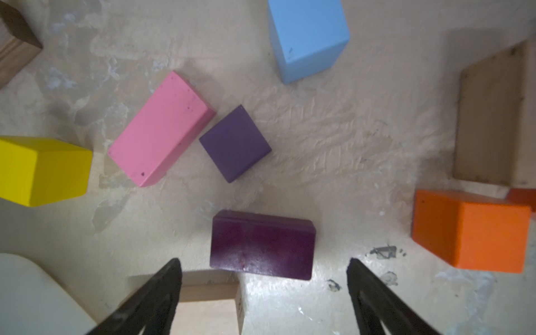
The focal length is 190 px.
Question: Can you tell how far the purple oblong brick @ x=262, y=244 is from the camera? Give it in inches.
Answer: around 4.3 inches

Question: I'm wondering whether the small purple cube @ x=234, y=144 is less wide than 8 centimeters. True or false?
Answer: true

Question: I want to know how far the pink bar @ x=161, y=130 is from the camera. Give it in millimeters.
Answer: around 109 millimeters

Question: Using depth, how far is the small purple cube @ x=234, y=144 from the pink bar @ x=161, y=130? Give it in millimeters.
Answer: around 43 millimeters

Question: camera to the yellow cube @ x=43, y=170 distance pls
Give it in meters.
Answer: around 0.103 meters

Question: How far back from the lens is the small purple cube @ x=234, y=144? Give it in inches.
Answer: around 4.2 inches

